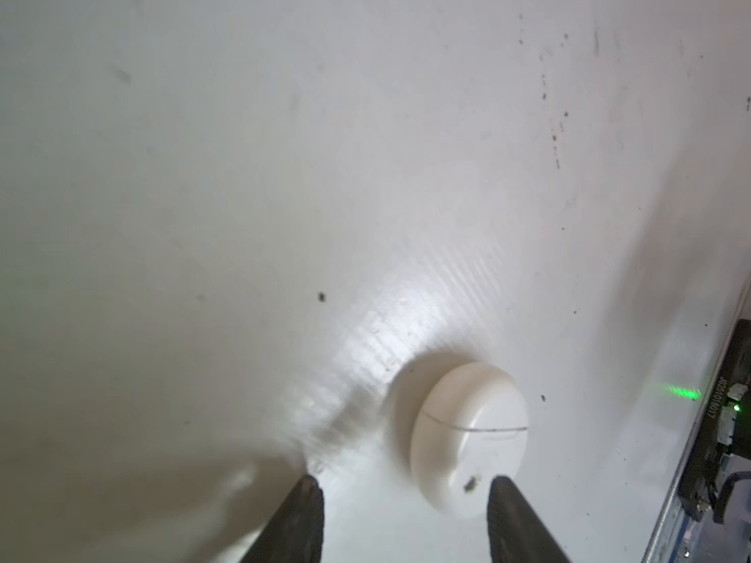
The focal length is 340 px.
Tell me whether the closed white case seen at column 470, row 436 is left or right of the end effector. Answer in JSON. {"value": "right"}
From the fingertips, how far forward (along the gripper axis) is the closed white case (millimetres)? Answer in JSON. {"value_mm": 16}
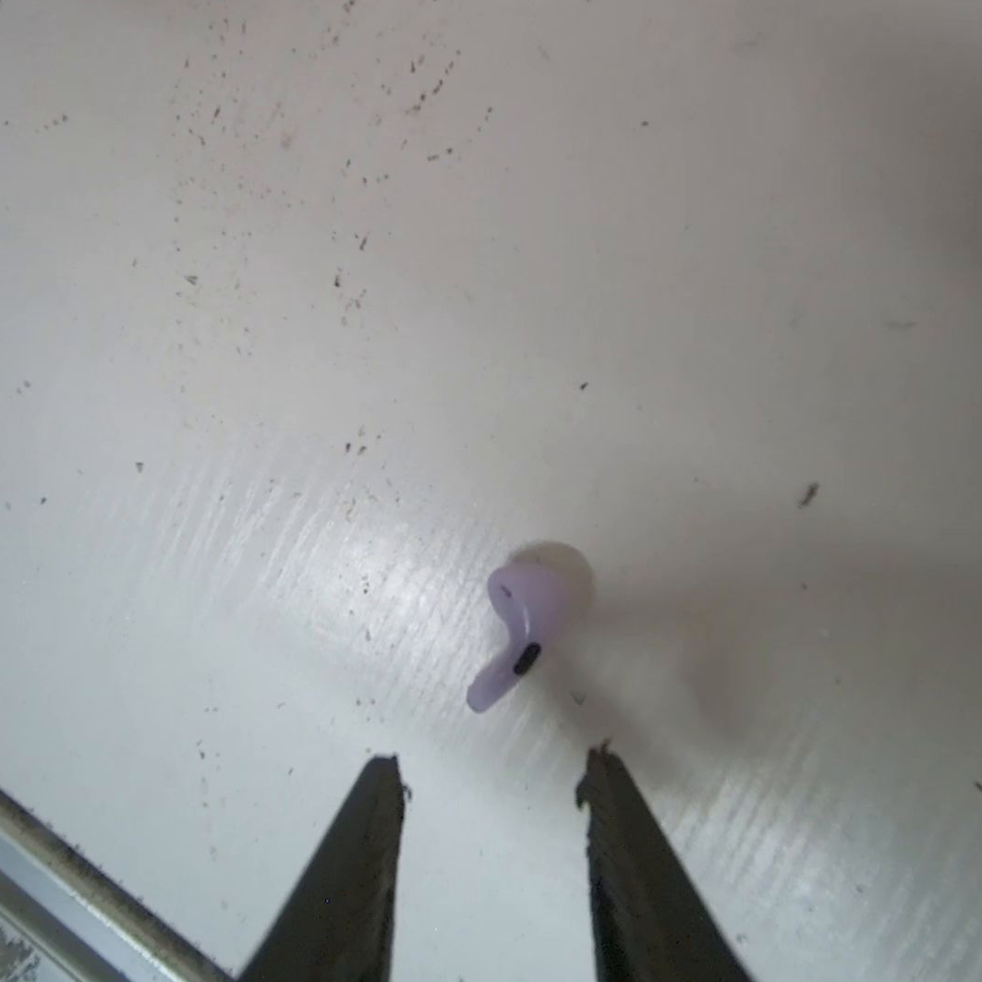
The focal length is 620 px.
From the fingertips, how far forward (along the gripper axis) is the loose lilac earbud seen at column 518, row 623 (millimetres)? Answer in JSON. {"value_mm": 29}
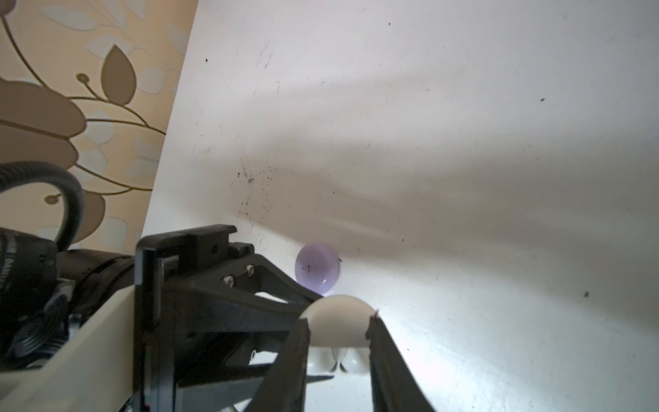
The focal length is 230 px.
From the fingertips, how far forward (along the gripper axis) is the round white lid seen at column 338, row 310 (millimetres)? Answer in JSON. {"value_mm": 11}
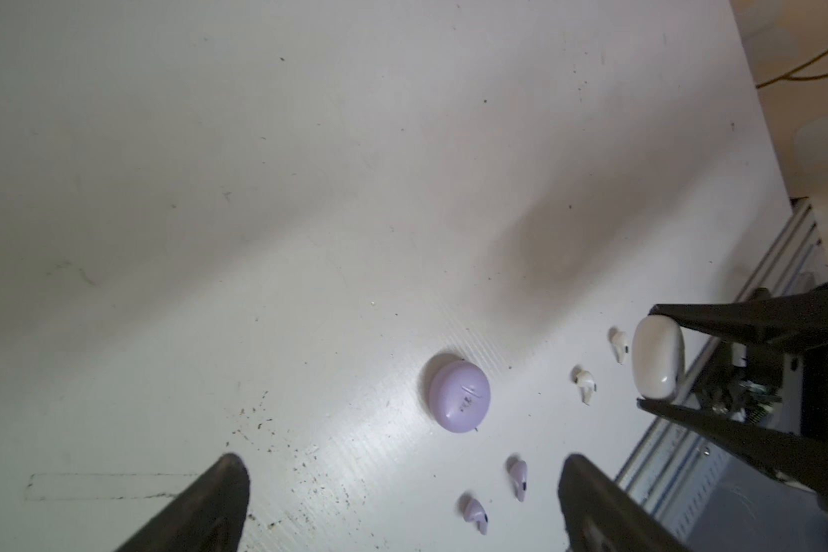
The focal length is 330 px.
From the fingertips, how far forward (along the gripper axis) is the white case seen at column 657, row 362 (millimetres)? Answer in JSON. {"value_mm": 87}
